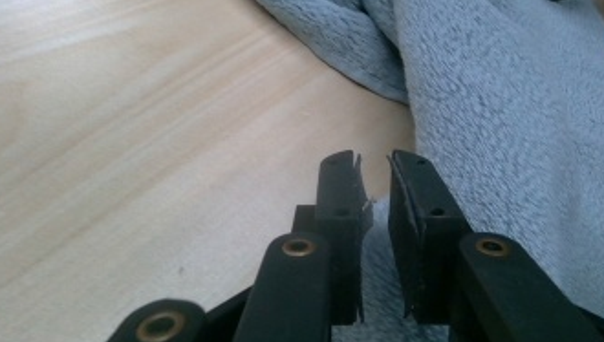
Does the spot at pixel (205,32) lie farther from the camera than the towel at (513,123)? yep
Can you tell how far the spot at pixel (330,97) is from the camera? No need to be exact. approx. 18 cm
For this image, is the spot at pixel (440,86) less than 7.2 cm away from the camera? nope
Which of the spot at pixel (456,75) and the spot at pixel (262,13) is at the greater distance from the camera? the spot at pixel (262,13)
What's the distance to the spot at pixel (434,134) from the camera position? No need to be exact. approx. 14 cm
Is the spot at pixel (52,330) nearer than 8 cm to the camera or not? nope
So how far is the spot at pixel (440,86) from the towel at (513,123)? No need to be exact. approx. 3 cm
